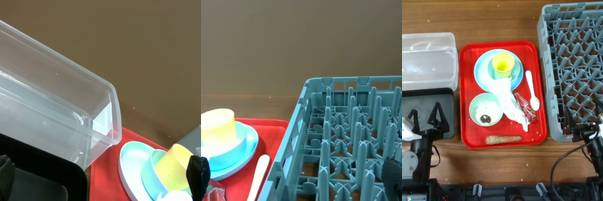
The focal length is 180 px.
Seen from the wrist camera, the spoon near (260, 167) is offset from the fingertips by 6.7 cm to the left.
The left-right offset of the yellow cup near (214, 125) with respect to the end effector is 15.4 cm to the left.
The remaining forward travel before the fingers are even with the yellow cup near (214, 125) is 21.6 cm.
